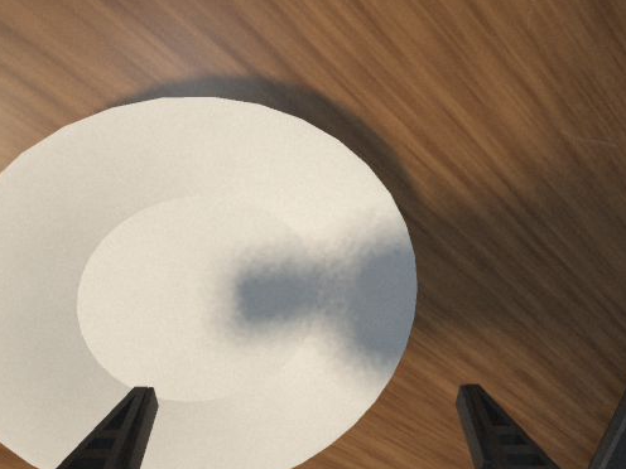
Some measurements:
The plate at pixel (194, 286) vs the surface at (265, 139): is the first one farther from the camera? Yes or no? Yes
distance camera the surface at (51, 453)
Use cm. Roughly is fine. Looks like 16 cm.
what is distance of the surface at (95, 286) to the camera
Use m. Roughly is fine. Its depth is about 0.16 m.
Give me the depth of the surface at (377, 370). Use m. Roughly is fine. It's 0.18 m away.
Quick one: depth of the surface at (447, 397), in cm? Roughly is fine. Around 22 cm.
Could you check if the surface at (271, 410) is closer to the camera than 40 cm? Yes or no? Yes
